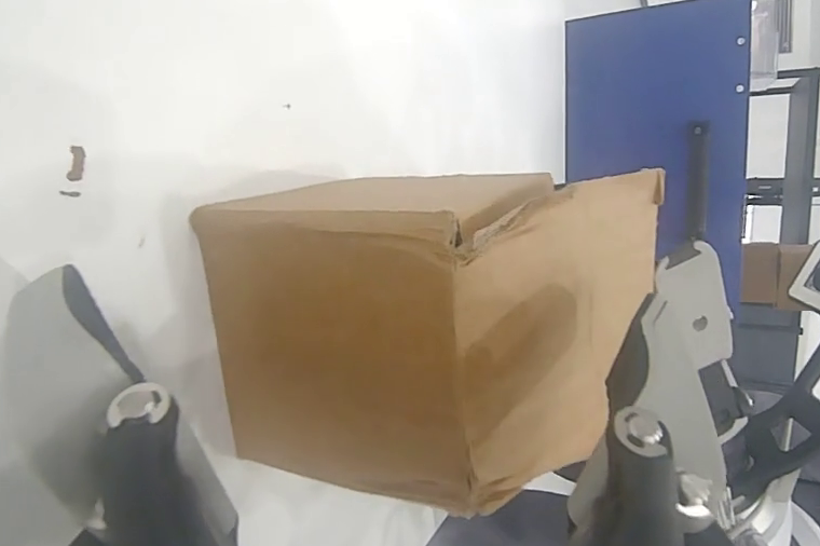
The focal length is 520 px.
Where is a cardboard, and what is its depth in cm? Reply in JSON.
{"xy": [771, 267], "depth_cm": 69.7}
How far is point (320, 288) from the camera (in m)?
0.120
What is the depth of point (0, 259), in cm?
10.4
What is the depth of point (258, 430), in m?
0.150
